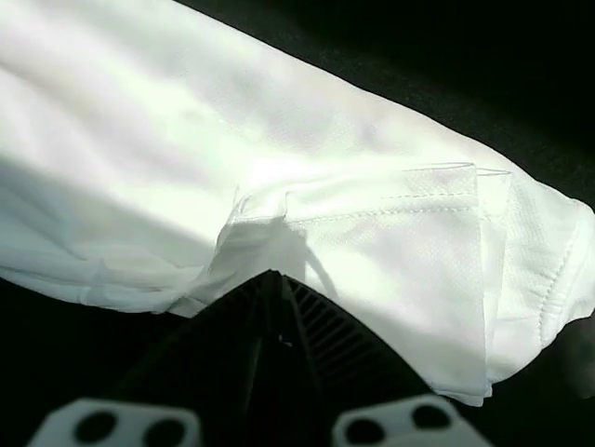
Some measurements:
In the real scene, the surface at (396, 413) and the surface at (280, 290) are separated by 5.3cm, point to point.
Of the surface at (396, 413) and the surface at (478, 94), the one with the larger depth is the surface at (478, 94).
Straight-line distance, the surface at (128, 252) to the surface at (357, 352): 9.8cm.
